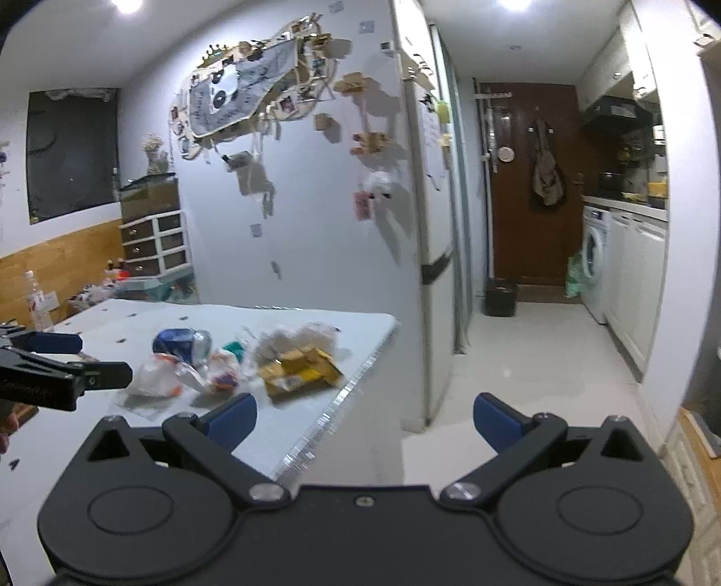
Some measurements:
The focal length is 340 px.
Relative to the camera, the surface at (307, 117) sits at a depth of 1.05 m.
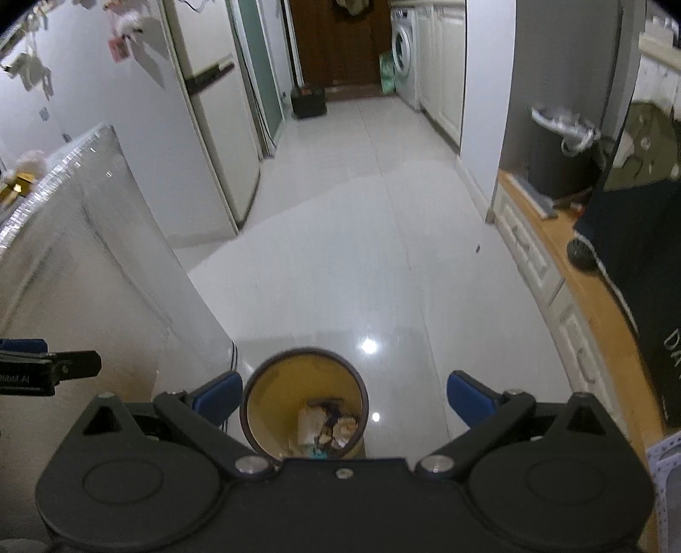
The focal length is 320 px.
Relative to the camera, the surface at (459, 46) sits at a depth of 1.05 m.
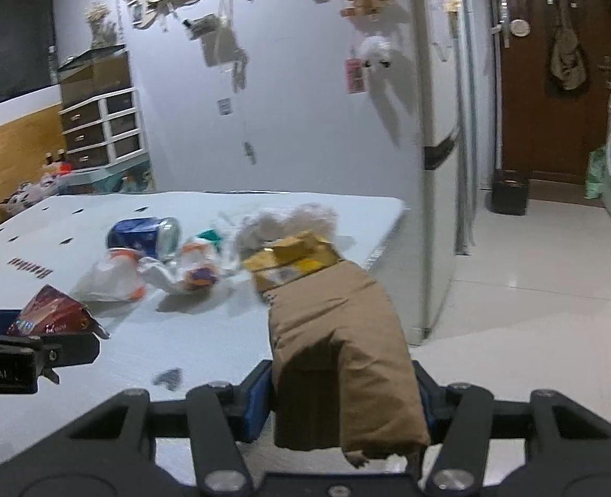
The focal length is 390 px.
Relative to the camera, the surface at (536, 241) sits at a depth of 1.89 m.
